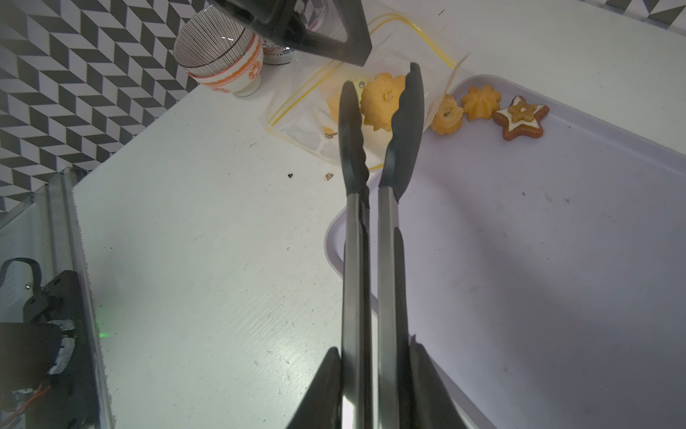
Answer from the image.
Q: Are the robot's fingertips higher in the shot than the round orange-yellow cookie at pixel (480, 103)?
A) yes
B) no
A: B
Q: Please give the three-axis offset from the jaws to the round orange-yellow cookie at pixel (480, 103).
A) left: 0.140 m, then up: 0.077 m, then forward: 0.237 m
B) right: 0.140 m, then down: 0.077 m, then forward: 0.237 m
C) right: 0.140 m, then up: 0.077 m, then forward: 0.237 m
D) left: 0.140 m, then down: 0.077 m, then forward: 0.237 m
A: C
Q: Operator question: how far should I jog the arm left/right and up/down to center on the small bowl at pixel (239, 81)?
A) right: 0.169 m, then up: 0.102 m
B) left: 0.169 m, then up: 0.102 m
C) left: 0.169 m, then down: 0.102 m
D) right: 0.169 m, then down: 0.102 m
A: B
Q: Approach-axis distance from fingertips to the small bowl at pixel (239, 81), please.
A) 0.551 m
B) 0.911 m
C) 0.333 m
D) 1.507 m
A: C
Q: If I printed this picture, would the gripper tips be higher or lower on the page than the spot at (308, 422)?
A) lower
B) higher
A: B
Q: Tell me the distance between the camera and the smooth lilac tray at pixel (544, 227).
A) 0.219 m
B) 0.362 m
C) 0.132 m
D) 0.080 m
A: A
